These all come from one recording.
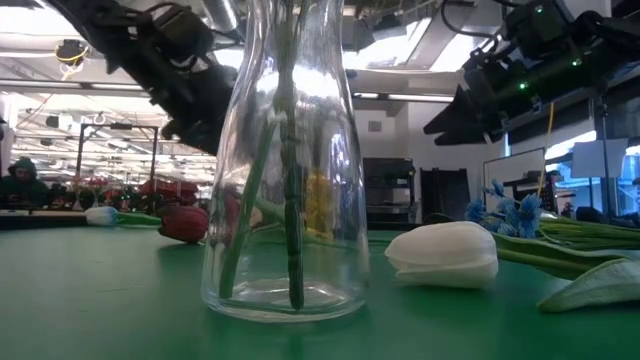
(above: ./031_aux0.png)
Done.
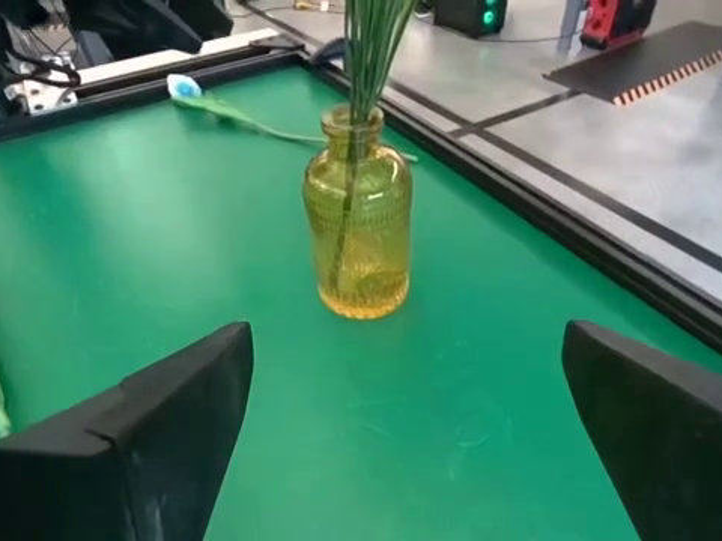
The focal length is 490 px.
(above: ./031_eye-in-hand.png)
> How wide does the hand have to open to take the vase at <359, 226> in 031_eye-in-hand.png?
5.7cm
